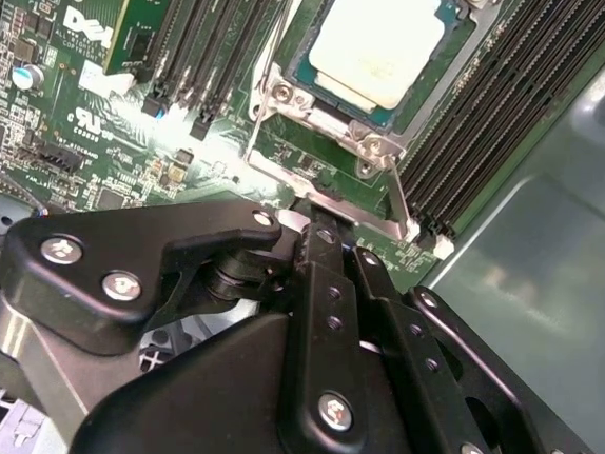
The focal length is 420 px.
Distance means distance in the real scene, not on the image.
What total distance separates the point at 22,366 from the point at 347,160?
154mm

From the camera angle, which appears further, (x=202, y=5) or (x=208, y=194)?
(x=208, y=194)

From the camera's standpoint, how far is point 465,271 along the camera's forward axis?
8.11 inches

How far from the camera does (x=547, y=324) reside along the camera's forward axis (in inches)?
6.00

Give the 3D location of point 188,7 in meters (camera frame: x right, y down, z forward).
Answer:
(-0.044, -0.085, 0.160)

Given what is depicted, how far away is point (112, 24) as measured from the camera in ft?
0.544

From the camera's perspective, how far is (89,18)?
16.4cm

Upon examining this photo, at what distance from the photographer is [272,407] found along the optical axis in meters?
0.065

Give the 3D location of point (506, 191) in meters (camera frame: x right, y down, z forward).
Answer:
(0.097, -0.017, 0.202)

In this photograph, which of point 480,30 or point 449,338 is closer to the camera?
point 449,338

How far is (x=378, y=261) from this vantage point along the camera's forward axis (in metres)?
0.135

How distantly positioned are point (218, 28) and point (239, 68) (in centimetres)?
1.7

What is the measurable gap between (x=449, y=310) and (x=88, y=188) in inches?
6.69

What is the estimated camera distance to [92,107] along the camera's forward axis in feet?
0.591

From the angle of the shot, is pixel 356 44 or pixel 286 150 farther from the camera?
pixel 286 150

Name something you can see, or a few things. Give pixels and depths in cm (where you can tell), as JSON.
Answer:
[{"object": "silver cpu cover", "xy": [286, 93], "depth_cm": 17.5}, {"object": "metal bar", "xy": [274, 176]}]

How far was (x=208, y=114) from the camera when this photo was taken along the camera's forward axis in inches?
6.72

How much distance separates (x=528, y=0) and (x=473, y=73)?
0.104 ft
